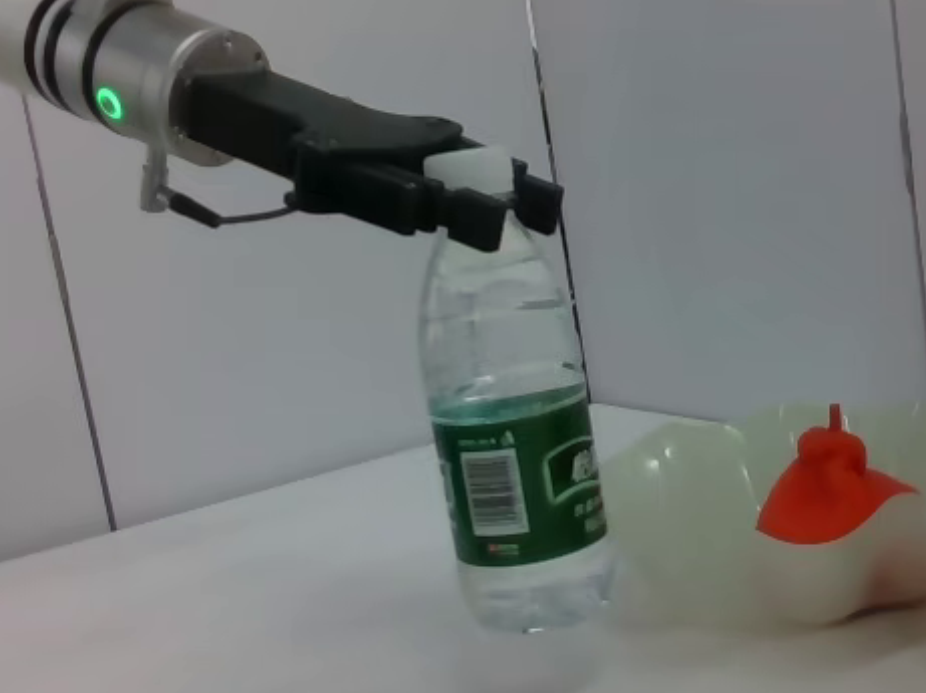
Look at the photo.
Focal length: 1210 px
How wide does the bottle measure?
5.6 centimetres

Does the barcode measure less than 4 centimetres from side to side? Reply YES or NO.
YES

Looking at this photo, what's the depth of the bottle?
43.4 centimetres

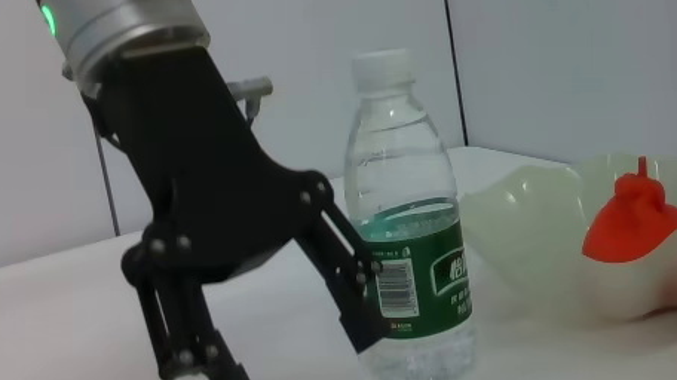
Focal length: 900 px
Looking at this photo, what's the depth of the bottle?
46.3 centimetres

